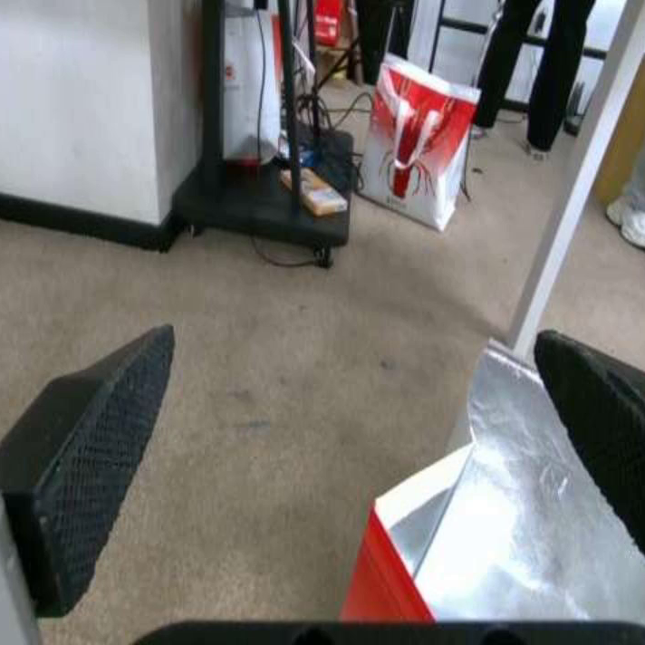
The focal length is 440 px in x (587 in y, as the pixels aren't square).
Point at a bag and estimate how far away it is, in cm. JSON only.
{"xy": [423, 113], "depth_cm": 120.2}
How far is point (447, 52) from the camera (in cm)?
263.5
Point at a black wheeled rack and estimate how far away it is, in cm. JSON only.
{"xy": [242, 199], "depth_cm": 106.6}
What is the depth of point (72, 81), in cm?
85.5
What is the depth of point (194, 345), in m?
0.799
